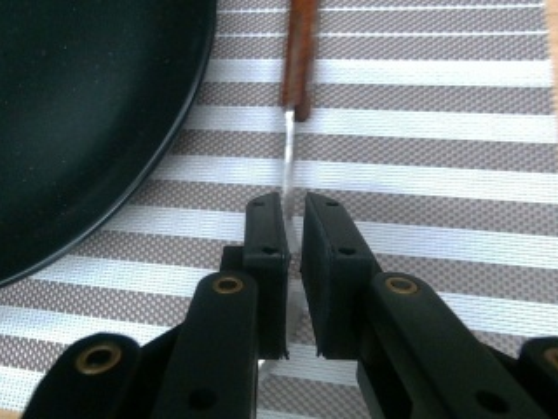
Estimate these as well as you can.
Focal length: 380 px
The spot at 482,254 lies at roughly 0.14 m from the camera.
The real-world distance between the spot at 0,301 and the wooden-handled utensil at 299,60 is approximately 0.16 m.
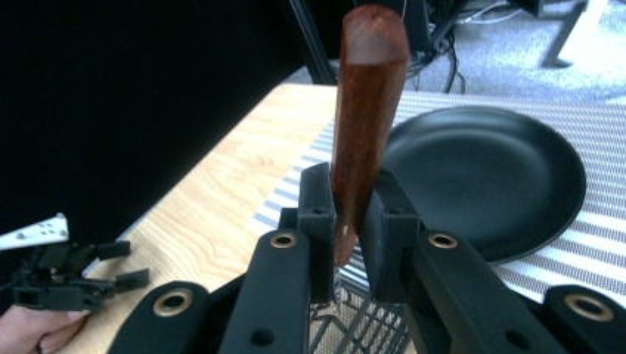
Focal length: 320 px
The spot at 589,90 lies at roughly 1.10 m from the camera.
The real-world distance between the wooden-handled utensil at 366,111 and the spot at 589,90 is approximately 1.42 m.
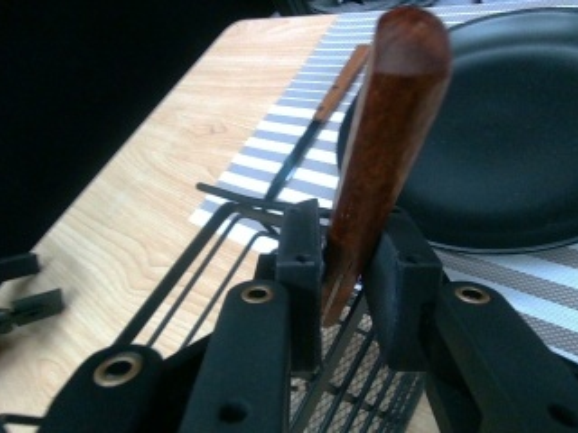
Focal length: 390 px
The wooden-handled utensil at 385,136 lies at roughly 0.06 m from the camera.
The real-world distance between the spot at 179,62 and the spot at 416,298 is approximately 1.19 m.
